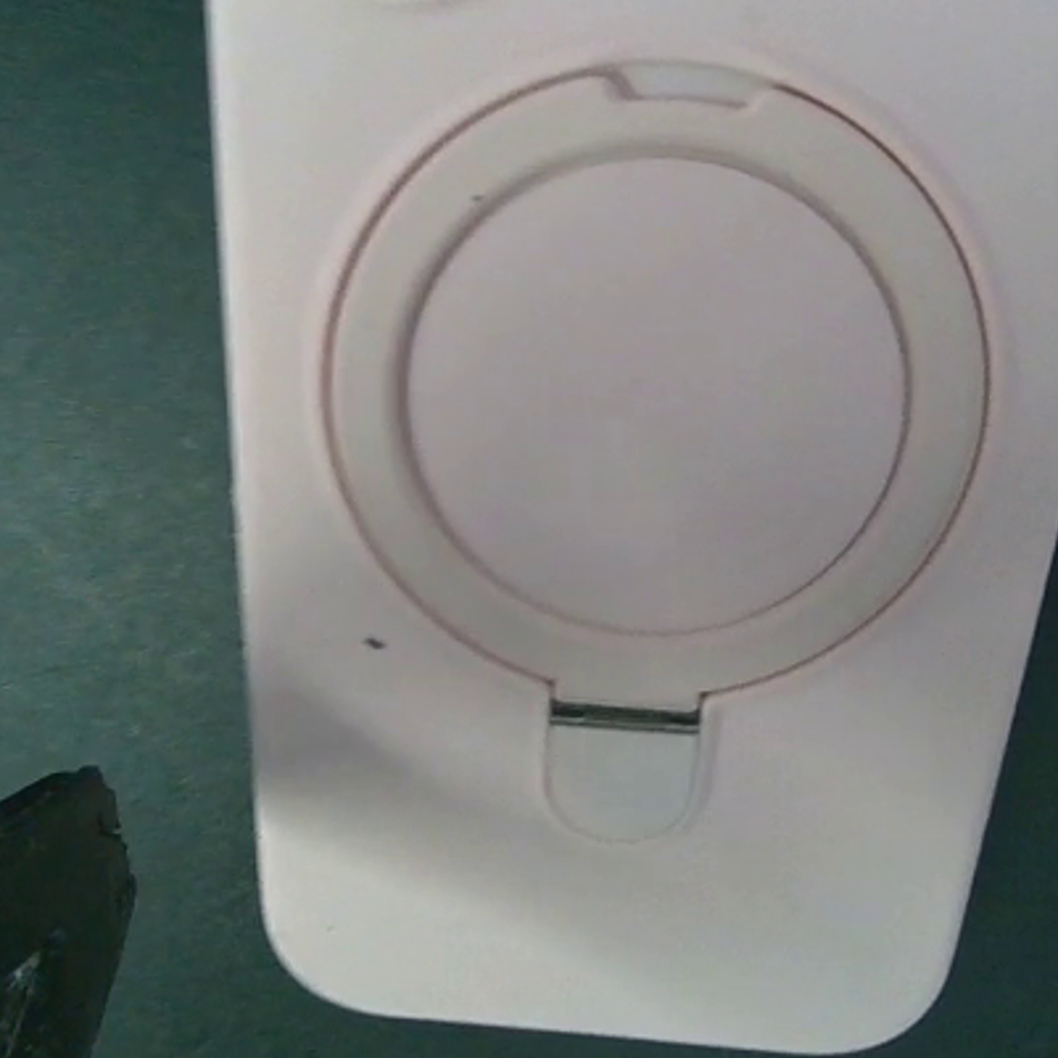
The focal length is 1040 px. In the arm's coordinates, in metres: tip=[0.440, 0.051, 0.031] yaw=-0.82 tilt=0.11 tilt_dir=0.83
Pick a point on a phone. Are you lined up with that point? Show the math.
Phone: pixel (682, 170)
Where the gripper would land: (610, 769)
Offset right in the picture: about 0.006 m
Offset up in the picture: about 0.058 m
Picture right, in the arm's axes = (cos(yaw), sin(yaw)) = (cos(-0.82), sin(-0.82)) = (0.682, -0.731)
Picture up, in the arm's axes = (-sin(yaw), cos(yaw)) = (0.731, 0.682)
Move = offset right * picture right + offset up * picture up = 0.006 * (0.682, -0.731) + 0.058 * (0.731, 0.682) = (0.046, 0.035) m
Target = tip + move = (0.440, 0.051) + (0.046, 0.035) = (0.486, 0.086) m
Distance to move = sqrt(0.046^2 + 0.035^2) = 0.058 m
Lined up (within 0.02 m)? 0.058 >= 0.02, so no
